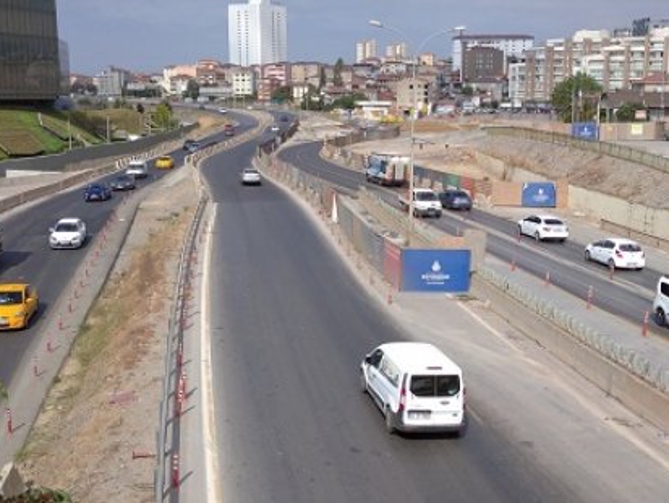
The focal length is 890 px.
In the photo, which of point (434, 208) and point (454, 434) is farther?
point (434, 208)

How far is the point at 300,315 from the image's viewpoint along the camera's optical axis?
2917cm

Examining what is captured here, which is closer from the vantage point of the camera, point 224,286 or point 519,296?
point 519,296

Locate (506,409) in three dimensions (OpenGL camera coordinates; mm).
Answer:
(3860, -3550, -20024)

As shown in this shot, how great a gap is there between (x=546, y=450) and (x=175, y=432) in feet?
24.2

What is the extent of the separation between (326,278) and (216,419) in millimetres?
16975

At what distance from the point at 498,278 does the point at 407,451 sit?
46.3 ft

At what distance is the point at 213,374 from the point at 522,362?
26.9 feet

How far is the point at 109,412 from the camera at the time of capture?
21.0 meters

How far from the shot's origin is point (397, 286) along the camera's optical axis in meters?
33.0

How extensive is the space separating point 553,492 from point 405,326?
12.4 metres

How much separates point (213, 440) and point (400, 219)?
2816 centimetres

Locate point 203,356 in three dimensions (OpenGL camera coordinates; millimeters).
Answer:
(-3512, -2798, -24009)

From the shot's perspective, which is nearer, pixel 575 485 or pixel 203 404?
pixel 575 485

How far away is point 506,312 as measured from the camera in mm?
28821

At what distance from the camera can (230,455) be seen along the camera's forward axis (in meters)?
17.0

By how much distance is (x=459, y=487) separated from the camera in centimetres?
1574

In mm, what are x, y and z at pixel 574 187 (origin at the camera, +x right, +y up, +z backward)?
(16101, 4298, -59735)

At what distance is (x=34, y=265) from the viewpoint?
42.9m

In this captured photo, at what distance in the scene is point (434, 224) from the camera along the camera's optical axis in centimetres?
5339

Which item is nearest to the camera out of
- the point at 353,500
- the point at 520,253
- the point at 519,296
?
the point at 353,500

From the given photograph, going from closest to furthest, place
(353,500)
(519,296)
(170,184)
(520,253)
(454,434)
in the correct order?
(353,500) → (454,434) → (519,296) → (520,253) → (170,184)

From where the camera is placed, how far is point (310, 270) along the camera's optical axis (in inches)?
1469
